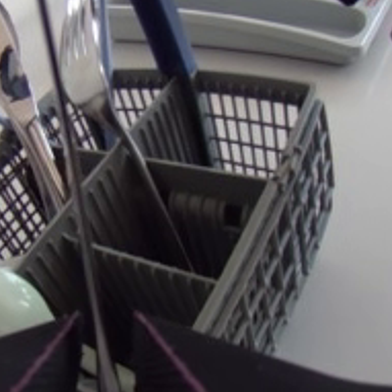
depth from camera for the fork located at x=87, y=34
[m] Roughly 0.194 m
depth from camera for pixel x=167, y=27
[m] Roughly 0.211 m
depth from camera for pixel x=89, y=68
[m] Roughly 0.193 m
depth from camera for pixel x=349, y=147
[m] Roughly 0.347 m
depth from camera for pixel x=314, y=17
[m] Roughly 0.474 m
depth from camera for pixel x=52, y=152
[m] Roughly 0.226 m
